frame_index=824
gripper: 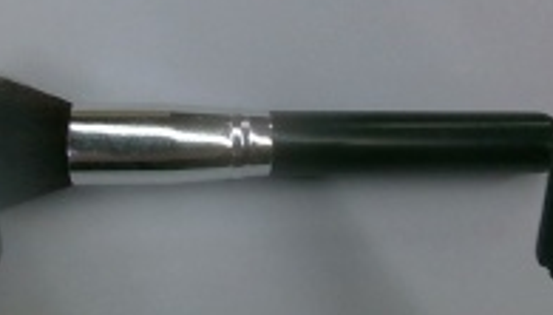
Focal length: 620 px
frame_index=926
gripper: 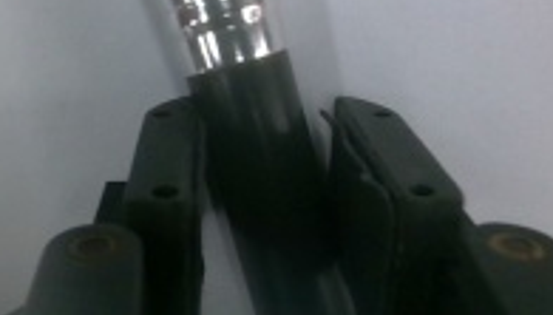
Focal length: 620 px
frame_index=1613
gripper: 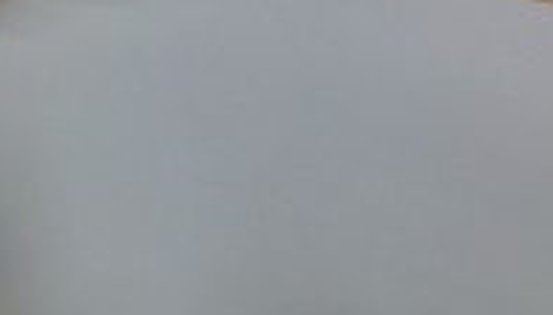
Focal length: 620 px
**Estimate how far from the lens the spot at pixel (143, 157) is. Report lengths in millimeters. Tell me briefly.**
Depth: 265 millimeters.

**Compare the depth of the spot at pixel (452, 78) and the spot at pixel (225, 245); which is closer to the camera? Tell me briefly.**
The spot at pixel (225, 245) is closer.

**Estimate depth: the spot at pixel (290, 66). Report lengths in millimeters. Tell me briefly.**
Approximately 334 millimeters.

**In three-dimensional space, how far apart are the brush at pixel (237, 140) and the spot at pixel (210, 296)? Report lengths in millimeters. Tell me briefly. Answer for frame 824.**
~42 millimeters

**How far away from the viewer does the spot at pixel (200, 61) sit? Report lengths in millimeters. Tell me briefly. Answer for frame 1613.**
337 millimeters.

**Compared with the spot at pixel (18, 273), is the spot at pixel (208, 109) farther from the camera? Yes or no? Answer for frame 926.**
No

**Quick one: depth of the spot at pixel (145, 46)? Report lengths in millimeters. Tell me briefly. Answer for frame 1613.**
I'd estimate 352 millimeters.

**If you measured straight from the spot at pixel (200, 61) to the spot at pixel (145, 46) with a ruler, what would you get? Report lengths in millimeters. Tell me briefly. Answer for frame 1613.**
Roughly 39 millimeters in a straight line.

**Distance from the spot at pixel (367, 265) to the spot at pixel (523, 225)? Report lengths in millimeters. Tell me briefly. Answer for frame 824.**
roughly 45 millimeters

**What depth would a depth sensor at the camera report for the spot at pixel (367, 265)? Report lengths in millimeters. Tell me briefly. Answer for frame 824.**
170 millimeters, roughly.

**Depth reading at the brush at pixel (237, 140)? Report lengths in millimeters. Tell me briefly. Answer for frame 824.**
Around 155 millimeters.

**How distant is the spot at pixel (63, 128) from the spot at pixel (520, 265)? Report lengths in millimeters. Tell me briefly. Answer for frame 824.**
My estimate is 125 millimeters.

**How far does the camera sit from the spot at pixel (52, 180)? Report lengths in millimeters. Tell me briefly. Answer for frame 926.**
109 millimeters from the camera.

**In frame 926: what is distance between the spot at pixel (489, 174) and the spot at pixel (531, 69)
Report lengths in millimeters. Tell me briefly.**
They're about 20 millimeters apart.

